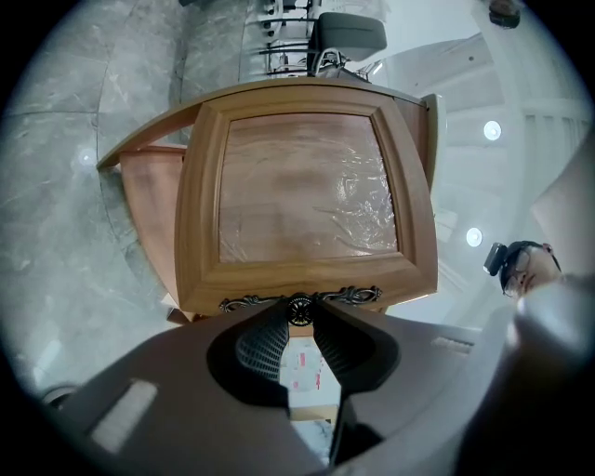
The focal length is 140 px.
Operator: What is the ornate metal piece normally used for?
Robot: It is a handle for pulling furniture open.
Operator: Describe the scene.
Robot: A gripper with black fingers is at an ornate dark metal handle on a framed wooden panel, which looks like a cabinet front. Around it are grey marble-look tiles and a white area with bright round lights. Someone with a device on their head is visible at the right.
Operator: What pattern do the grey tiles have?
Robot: They have a mottled, marble-like pattern.
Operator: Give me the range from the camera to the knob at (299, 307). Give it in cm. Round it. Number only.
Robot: 10
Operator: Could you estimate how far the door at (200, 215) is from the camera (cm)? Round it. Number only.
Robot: 13
